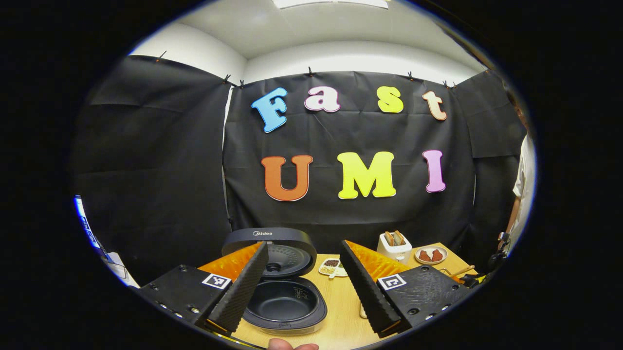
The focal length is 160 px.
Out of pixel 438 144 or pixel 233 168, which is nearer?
pixel 438 144

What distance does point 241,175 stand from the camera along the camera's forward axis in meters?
0.932

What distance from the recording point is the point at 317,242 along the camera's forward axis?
0.842 meters

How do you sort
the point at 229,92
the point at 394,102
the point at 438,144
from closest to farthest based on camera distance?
the point at 438,144 → the point at 394,102 → the point at 229,92

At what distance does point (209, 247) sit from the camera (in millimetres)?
723

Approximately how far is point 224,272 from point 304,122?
940 millimetres

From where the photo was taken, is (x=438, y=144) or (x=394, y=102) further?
(x=394, y=102)

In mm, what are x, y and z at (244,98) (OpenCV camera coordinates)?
(-508, -669, 969)

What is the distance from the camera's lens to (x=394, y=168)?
806 mm

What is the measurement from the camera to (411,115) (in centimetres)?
75.3

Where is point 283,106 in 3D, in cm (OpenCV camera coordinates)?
(-18.6, -52.0, 92.1)

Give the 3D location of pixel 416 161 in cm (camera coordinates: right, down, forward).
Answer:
(62.1, -9.9, 75.5)

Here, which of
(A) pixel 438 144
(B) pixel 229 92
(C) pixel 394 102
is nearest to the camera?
(A) pixel 438 144

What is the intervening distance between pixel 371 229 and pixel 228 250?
78.1 cm

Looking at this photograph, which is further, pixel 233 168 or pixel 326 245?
pixel 233 168

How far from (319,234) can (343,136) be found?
667mm

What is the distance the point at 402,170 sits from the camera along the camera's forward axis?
790 mm

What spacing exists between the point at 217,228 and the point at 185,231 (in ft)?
0.772

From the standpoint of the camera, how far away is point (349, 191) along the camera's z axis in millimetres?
849

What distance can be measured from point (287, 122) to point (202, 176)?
0.655 metres

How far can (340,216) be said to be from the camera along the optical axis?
0.840 metres

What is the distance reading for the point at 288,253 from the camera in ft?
1.045

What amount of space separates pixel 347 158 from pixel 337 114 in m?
0.310
